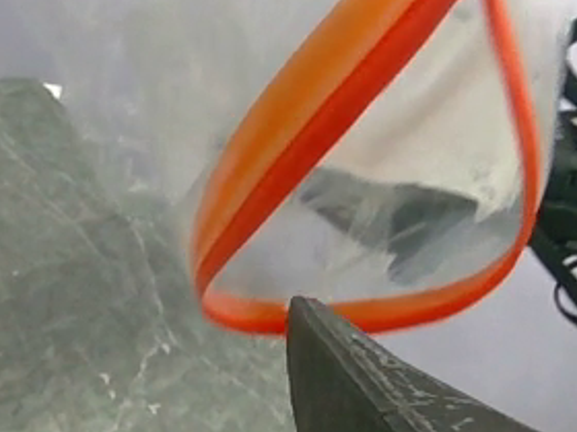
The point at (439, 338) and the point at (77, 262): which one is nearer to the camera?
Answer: the point at (77, 262)
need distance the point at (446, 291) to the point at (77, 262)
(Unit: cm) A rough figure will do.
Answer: 52 centimetres
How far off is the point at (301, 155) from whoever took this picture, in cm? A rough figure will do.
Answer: 13 centimetres
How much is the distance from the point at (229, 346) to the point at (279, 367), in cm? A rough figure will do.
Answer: 5 centimetres
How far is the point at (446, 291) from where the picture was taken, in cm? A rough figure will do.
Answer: 19 centimetres
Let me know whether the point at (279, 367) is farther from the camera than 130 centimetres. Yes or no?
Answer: no
